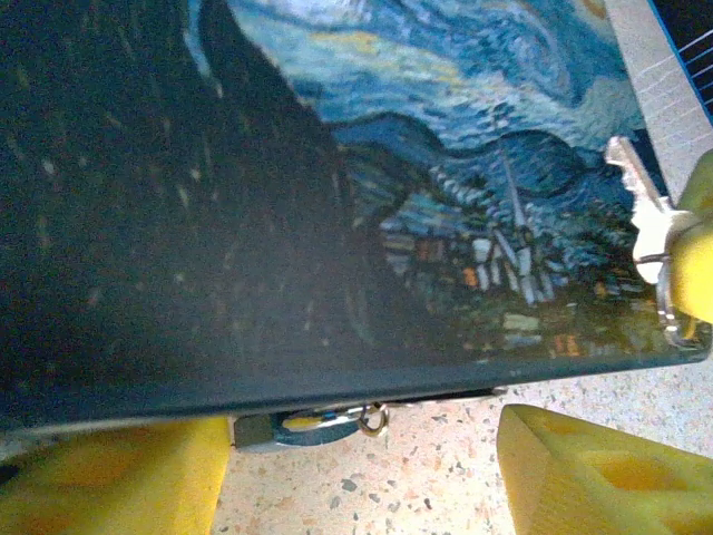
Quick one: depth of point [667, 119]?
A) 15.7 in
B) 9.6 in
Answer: A) 15.7 in
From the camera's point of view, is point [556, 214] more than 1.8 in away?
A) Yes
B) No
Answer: A) Yes
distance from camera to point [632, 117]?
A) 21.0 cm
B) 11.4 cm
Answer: B) 11.4 cm
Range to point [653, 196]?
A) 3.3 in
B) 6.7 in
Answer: A) 3.3 in
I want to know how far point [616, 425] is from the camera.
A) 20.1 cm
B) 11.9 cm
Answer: A) 20.1 cm
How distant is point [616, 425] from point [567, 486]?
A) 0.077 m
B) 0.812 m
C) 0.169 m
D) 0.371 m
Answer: C) 0.169 m
